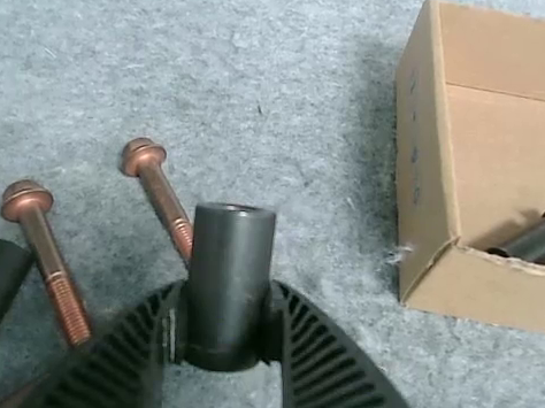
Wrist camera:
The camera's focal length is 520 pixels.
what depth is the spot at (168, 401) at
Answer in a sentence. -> The spot at (168, 401) appears at a camera distance of 7.0 inches.
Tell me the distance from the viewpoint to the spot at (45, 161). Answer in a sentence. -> From where the picture was taken, the spot at (45, 161) is about 9.1 inches away.
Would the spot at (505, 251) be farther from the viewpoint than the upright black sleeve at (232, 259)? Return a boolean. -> true
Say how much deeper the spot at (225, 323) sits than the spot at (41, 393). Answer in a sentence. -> The spot at (225, 323) sits deeper in the scene than the spot at (41, 393), by 1.6 inches.
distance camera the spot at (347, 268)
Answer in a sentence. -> The z-distance from the camera to the spot at (347, 268) is 8.7 inches.
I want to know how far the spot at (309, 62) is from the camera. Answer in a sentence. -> The z-distance from the camera to the spot at (309, 62) is 12.0 inches.
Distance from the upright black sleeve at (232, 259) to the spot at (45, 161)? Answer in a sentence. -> The segment joining the spot at (45, 161) and the upright black sleeve at (232, 259) has a length of 5.8 inches.
